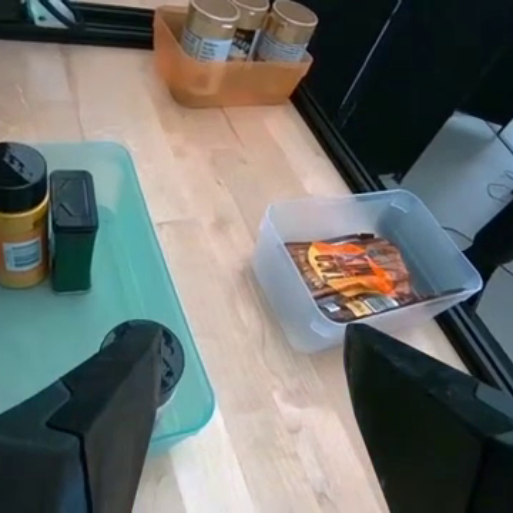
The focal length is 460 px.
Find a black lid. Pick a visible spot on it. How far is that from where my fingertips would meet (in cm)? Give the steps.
Where the fingertips would meet: pixel (254, 337), depth ≈ 10.9 cm
Black lid: pixel (9, 163), depth ≈ 29.3 cm
Ahead = object depth − fingertip depth = 29.3 − 10.9 = 18.4 cm
Right of the fingertips ≈ -13.8 cm
Down from the fingertips ≈ -7.9 cm
Distance = √(ahead² + right² + down²) = √(18.4² + (-13.8)² + (-7.9)²) = 24.3 cm
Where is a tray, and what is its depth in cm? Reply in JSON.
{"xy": [43, 328], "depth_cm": 35.0}
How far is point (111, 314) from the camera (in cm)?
37.3
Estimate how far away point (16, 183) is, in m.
0.285
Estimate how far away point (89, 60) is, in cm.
57.9
